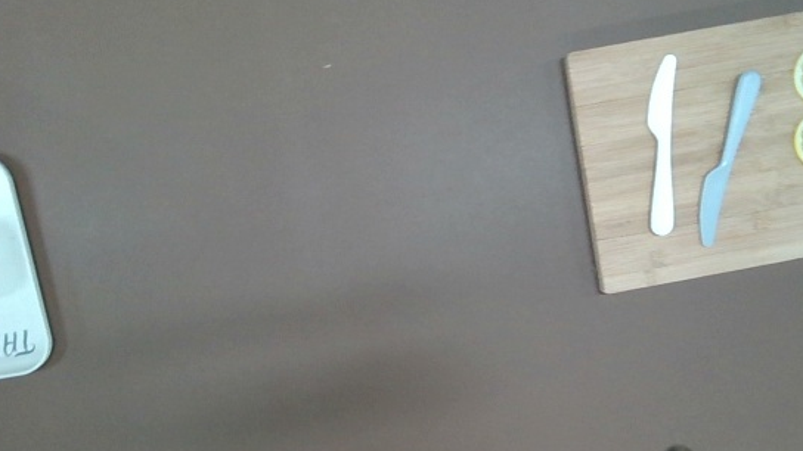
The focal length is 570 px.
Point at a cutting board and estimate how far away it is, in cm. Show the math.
Pixel: (787, 210)
Edges: (728, 26), (769, 262)
Size in the image = √((769 − 728)² + (262 − 26)²) = 240 px
Physical size ≈ 23.4 cm
Distance = focal length × physical size ÷ size in the image = 570 × 23.4 ÷ 240 = 55.6 cm
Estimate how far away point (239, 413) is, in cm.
58.1
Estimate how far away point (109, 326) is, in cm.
56.7
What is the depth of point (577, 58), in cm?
54.0
